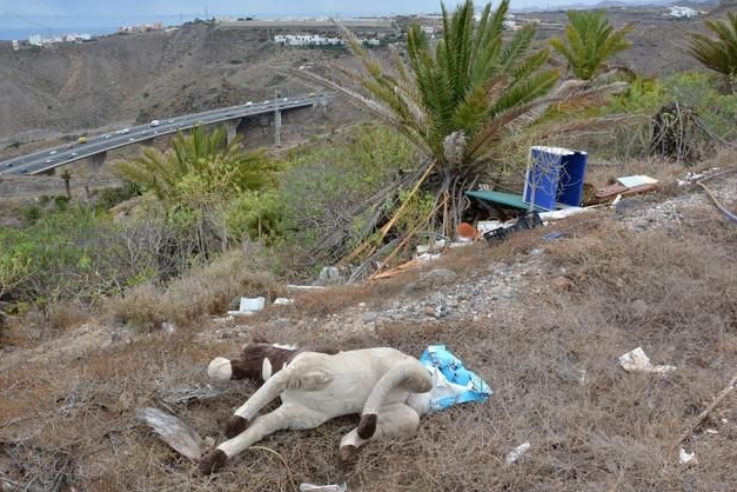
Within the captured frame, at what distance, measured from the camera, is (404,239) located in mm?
7035

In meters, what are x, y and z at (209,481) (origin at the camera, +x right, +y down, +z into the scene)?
(-0.70, 1.05, 2.73)

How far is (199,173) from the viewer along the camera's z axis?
10403 millimetres

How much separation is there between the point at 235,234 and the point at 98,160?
133ft

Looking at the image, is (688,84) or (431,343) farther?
(688,84)

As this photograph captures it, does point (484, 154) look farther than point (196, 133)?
No

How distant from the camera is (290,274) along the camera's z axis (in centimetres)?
695

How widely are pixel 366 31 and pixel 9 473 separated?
56285 millimetres

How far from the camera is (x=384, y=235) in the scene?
727cm

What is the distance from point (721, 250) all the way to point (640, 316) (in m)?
1.50

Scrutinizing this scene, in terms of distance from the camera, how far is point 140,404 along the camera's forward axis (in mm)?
3206

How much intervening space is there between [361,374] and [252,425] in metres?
0.59

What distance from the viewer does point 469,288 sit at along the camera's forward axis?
4.90 metres

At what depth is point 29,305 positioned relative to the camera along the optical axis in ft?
23.3

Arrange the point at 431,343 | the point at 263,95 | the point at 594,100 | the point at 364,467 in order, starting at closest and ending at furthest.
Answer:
the point at 364,467
the point at 431,343
the point at 594,100
the point at 263,95

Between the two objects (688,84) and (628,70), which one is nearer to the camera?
(688,84)

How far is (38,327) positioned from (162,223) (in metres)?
2.38

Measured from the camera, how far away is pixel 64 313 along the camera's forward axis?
6.33 meters

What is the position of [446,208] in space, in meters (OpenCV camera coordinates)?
(0.94, -0.45, 7.47)

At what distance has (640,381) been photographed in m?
3.40

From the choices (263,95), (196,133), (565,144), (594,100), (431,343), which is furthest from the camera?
(263,95)

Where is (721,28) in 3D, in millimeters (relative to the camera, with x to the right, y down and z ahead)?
(8614, -5298, 15036)

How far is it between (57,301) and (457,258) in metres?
4.46
